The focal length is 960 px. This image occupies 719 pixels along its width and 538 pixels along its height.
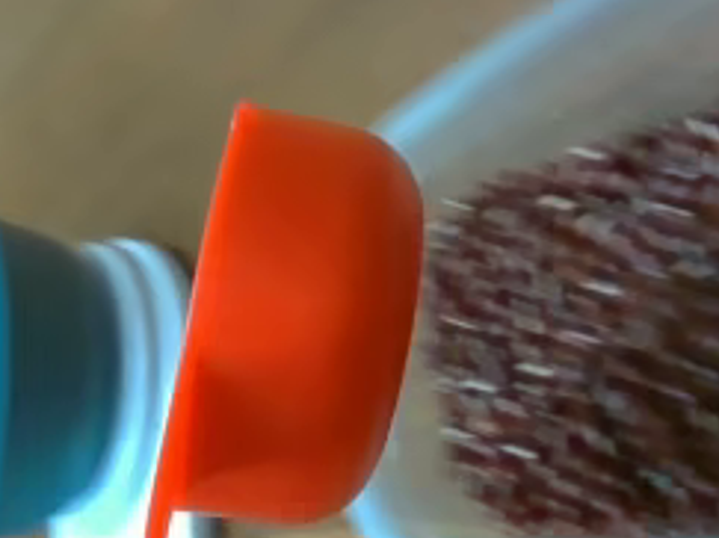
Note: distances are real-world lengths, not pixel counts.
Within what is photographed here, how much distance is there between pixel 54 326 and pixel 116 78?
23.6 cm

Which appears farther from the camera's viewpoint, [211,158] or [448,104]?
[211,158]

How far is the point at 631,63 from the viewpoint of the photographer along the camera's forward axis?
0.702 ft

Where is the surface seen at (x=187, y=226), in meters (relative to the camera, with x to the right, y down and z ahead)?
(-0.088, -0.022, 0.484)

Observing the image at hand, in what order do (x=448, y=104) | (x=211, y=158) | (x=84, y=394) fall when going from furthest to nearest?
(x=211, y=158) → (x=84, y=394) → (x=448, y=104)

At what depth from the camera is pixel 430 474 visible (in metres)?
0.24

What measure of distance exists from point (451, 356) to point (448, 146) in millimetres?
54

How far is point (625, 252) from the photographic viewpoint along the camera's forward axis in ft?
0.77

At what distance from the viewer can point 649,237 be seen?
0.23 metres

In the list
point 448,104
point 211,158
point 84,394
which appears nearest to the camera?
point 448,104

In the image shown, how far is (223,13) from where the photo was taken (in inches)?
19.17

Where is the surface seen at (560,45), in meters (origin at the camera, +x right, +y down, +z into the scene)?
(0.039, -0.045, 0.211)

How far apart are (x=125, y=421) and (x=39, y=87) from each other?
0.38 m

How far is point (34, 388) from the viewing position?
1.269 feet

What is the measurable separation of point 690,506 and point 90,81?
507 millimetres

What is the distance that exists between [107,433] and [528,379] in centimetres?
24.0

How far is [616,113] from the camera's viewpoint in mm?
229

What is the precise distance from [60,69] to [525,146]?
521 millimetres

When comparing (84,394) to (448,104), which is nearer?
(448,104)

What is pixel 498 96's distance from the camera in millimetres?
226

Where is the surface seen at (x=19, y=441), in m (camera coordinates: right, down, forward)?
(-0.144, 0.073, 0.384)

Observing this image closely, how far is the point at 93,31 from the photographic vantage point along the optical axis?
63.3 cm
